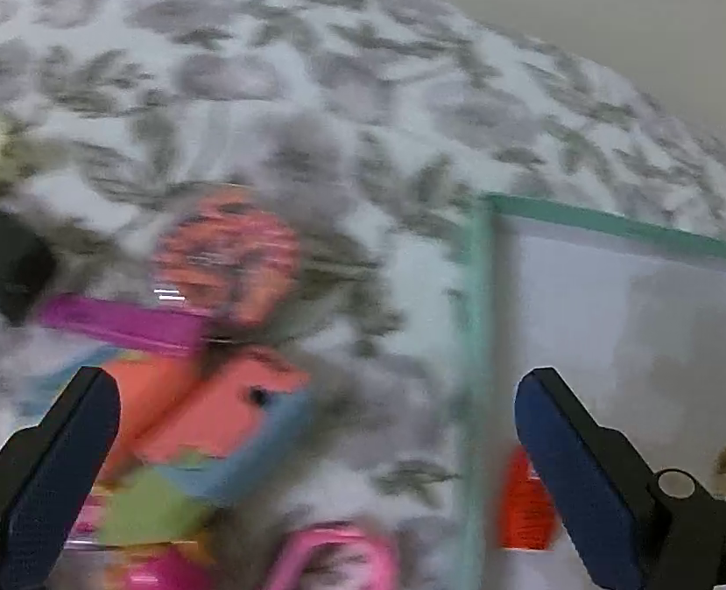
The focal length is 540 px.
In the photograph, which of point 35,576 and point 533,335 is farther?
point 533,335

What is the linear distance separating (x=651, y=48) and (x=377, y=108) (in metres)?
0.252

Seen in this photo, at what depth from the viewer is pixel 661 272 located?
0.996 ft

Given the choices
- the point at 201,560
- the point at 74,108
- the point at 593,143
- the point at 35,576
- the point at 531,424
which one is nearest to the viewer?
the point at 35,576

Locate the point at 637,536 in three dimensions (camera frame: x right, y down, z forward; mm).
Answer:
(42, 38, 68)

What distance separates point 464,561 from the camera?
0.664ft

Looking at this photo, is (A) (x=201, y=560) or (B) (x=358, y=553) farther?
(B) (x=358, y=553)

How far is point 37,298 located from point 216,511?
12.9 cm

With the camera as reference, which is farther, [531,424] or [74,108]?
[74,108]

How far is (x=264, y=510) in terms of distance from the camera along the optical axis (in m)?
0.215

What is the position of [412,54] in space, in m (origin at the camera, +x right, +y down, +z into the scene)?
(0.035, -0.157, 0.330)

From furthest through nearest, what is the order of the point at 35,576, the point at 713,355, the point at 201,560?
1. the point at 713,355
2. the point at 201,560
3. the point at 35,576

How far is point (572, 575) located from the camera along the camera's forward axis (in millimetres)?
227

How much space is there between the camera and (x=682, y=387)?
27.9 cm

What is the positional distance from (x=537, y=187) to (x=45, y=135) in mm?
288

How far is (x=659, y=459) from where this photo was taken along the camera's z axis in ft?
0.849

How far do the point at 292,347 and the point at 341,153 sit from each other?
111 millimetres

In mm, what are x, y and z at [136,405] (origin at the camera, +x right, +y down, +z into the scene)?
(-84, 44, 188)

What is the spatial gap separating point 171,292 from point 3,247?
0.082 m

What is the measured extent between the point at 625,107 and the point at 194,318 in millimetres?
344

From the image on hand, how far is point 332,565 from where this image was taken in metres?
0.212

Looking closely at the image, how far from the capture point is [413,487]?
0.232 metres

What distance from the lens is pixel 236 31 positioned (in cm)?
30.8
